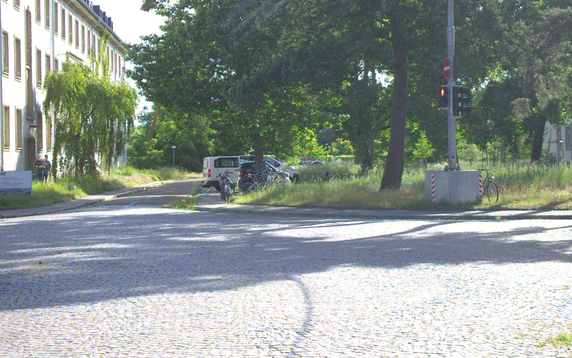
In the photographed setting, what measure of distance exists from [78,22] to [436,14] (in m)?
42.3

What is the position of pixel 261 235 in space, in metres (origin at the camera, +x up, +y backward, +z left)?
(-1.12, -23.16, 0.49)

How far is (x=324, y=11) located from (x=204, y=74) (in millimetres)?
14801

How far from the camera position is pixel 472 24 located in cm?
3489

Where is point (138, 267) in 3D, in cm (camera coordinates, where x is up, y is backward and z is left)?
(-124, -1641, 209)

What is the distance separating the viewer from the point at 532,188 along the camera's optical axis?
3987 centimetres

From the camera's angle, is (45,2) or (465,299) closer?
(465,299)

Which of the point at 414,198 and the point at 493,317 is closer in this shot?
the point at 493,317

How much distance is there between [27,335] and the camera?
33.6 ft

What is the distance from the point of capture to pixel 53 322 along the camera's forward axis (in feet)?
35.9

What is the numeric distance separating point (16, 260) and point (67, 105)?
44.7 meters

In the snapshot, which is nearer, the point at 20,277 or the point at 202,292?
the point at 202,292

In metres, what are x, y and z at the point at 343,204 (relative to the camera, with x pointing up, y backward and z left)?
(-0.75, -34.50, -1.71)

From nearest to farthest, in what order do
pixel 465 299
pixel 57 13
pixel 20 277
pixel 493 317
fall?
pixel 493 317 < pixel 465 299 < pixel 20 277 < pixel 57 13

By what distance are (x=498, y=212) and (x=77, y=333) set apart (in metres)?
21.7

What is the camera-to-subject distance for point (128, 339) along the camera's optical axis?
9933 millimetres

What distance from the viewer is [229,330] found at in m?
10.3

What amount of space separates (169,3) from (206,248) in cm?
3653

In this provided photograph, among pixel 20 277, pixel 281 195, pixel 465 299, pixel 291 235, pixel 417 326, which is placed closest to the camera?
pixel 417 326

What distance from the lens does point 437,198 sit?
3276 cm

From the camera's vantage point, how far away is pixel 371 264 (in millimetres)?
16621

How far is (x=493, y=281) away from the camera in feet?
46.9

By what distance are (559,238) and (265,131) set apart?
3111 cm
